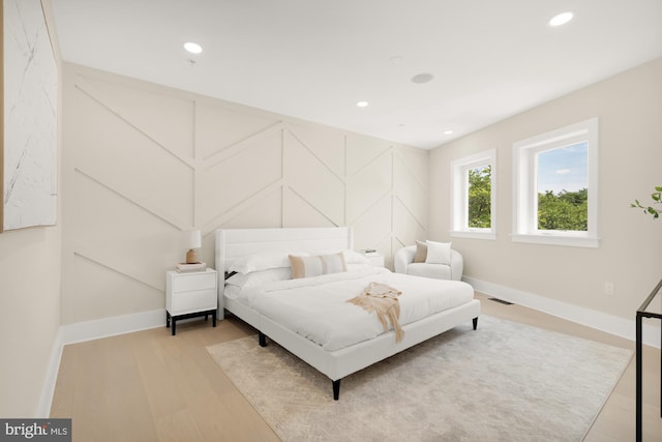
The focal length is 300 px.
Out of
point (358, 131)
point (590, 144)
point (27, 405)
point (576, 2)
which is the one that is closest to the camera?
point (27, 405)

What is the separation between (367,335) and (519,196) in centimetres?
362

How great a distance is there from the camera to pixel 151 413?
1.94m

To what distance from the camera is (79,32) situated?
8.46ft

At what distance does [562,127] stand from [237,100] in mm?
4245

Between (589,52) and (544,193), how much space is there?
6.63 ft

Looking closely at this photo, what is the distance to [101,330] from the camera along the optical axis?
3150 mm

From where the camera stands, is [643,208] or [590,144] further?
[590,144]

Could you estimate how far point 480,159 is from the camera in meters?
5.19

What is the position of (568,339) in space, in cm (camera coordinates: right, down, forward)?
(251, 125, 318)

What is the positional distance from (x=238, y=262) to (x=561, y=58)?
405 centimetres

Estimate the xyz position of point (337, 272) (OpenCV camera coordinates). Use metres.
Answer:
(0.08, 0.65, 3.77)

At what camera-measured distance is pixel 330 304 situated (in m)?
2.56

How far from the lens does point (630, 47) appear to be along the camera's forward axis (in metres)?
2.84

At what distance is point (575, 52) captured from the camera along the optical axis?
2.90 metres

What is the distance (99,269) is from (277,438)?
268 cm

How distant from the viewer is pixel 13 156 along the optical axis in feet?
3.98

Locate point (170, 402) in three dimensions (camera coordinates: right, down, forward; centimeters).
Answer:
(-110, 124, 206)

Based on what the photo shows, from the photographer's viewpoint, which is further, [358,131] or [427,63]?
[358,131]

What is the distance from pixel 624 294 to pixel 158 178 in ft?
17.7

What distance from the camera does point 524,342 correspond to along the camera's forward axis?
3084mm

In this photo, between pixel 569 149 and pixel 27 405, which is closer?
pixel 27 405

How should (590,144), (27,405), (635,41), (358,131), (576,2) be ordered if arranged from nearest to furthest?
(27,405), (576,2), (635,41), (590,144), (358,131)
